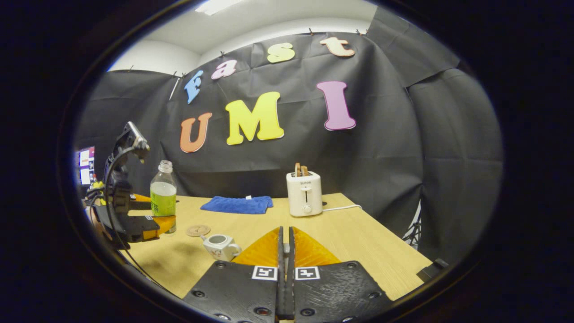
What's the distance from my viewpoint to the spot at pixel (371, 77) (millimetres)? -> Around 553 mm
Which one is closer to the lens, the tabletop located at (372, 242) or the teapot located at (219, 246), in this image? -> The teapot
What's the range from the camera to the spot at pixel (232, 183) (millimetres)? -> Around 782 mm
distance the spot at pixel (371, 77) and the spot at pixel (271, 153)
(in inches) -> Around 30.5 in
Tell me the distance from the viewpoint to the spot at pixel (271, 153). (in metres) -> Around 0.738 m
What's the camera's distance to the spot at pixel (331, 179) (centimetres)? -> Around 70.9 cm
